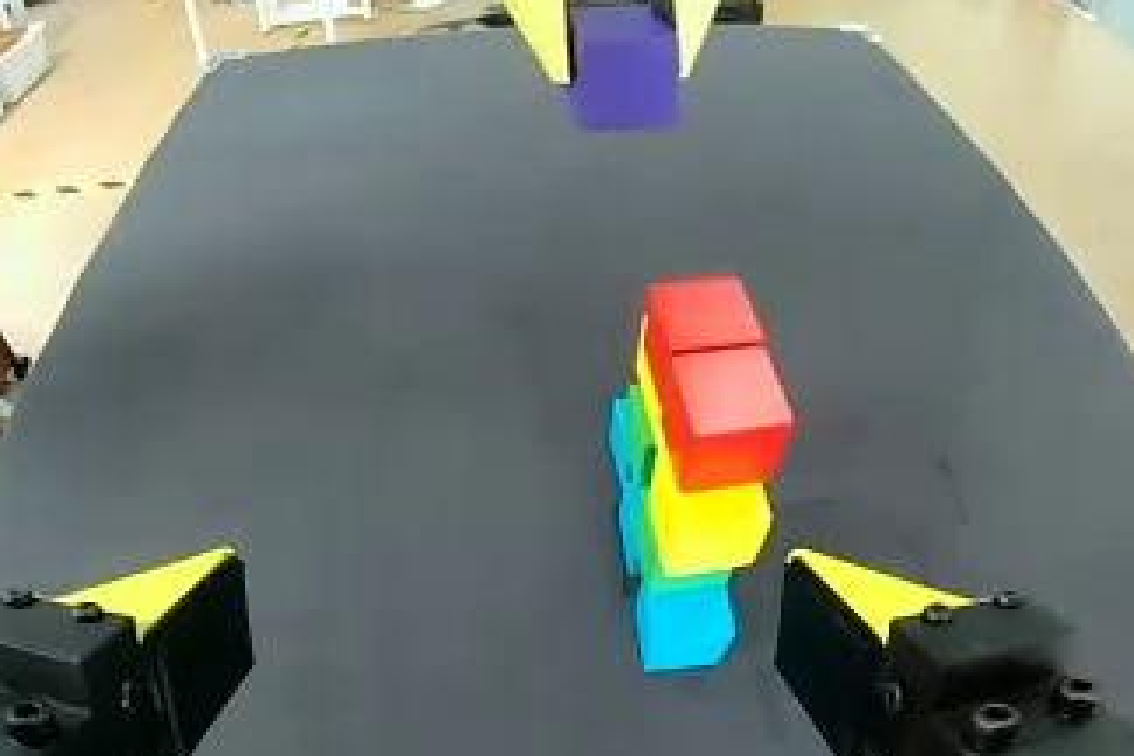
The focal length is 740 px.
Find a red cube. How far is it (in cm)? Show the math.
Pixel: (722, 400)
Edge pixels: (715, 352), (736, 484)
Size in the image = sqrt((736 - 715)**2 + (484 - 352)**2) = 134 px
Real size ~ 3.9 cm
Depth = focal length * real size / size in the image = 740 * 3.9 / 134 = 21.5 cm
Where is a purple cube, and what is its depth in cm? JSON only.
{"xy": [624, 85], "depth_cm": 21.5}
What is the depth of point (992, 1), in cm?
314.0
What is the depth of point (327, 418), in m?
0.35
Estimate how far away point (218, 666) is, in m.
0.10
